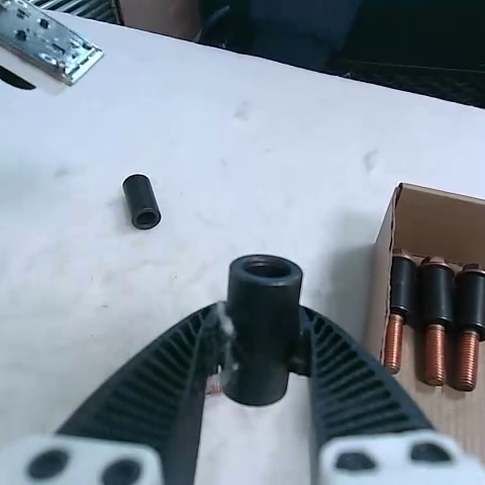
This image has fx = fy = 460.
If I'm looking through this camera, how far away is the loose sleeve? Roughly 27.2 centimetres from the viewpoint.
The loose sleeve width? Just about 1.7 centimetres.
